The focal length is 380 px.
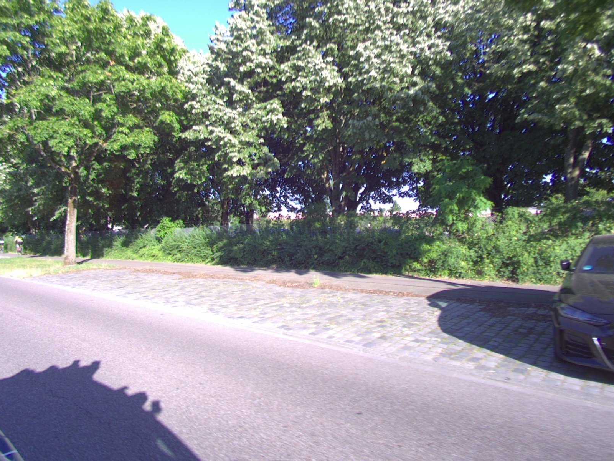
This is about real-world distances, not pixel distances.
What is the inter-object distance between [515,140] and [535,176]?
10.3 ft

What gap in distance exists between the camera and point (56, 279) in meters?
15.7

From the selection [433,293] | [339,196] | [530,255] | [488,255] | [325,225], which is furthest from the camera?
[339,196]

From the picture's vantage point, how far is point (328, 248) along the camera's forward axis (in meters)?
14.1

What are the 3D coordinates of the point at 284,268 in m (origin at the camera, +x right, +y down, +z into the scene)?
(-0.96, 1.54, 15.80)

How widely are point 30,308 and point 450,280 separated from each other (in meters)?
11.3

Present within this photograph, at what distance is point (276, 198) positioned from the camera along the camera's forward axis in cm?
3633

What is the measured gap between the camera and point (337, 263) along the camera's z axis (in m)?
13.9

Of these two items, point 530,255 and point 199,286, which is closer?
point 530,255

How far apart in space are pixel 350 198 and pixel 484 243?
6.71 metres

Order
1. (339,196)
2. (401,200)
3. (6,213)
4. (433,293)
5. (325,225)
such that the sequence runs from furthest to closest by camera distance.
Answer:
(6,213) > (401,200) > (339,196) > (325,225) > (433,293)

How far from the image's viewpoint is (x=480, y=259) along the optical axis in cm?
1196

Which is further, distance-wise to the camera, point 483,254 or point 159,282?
point 159,282

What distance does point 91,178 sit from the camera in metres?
22.6

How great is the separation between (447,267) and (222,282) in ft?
24.1

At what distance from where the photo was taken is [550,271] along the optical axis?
10244mm

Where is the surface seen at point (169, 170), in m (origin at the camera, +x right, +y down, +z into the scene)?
(-8.75, -3.71, 23.79)

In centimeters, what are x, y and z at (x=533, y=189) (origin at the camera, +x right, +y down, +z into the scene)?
(876, -156, 1547)

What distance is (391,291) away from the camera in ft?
33.7

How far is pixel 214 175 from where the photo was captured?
24.6 m

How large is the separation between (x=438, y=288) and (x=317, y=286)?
3291 mm

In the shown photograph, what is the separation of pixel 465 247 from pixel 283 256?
7.21 metres

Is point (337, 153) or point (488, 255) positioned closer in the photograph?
point (488, 255)
